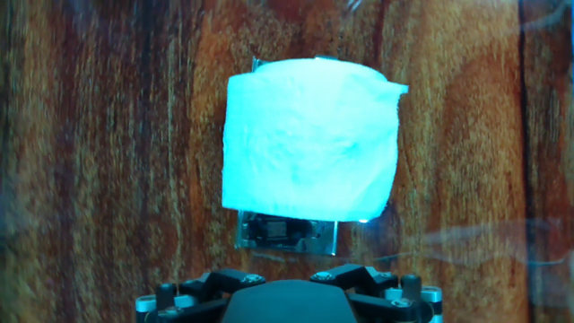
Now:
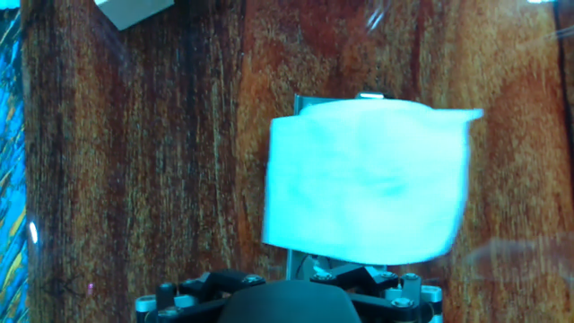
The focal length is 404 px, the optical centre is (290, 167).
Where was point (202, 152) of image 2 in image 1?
[155, 111]
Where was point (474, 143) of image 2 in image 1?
[430, 118]
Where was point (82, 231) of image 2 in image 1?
[28, 187]
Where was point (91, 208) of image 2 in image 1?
[38, 164]
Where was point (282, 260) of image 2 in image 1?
[233, 226]
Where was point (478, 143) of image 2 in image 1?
[434, 119]
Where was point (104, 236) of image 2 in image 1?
[50, 194]
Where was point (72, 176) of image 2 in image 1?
[18, 129]
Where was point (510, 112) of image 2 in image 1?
[468, 91]
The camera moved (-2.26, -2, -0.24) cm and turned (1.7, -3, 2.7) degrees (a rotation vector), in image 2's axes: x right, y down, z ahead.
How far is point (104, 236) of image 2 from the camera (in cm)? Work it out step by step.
In image 1: (50, 194)
Lens distortion: small
With the camera's turn undone = (50, 194) rotated by (-1.7, 3, -2.7) degrees = (79, 216)
Parallax in x = 79 - 104 = -25 px
Pixels from centre = 79 - 290 = -211 px
Depth = (focal length · move right - pixels from centre · move ahead) / parallax = (404 · (-2.26) - (-211) · (-0.24)) / (-25) = (-913.04 - 50.64) / (-25) = -963.68 / (-25) = 38.5 cm
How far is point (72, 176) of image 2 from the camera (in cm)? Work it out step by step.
In image 1: (18, 129)
Lens distortion: small
With the camera's turn undone = (18, 129) rotated by (-1.7, 3, -2.7) degrees = (47, 154)
Parallax in x = 47 - 72 = -25 px
Pixels from centre = 47 - 290 = -243 px
Depth = (focal length · move right - pixels from centre · move ahead) / parallax = (404 · (-2.26) - (-243) · (-0.24)) / (-25) = (-913.04 - 58.32) / (-25) = -971.36 / (-25) = 38.9 cm
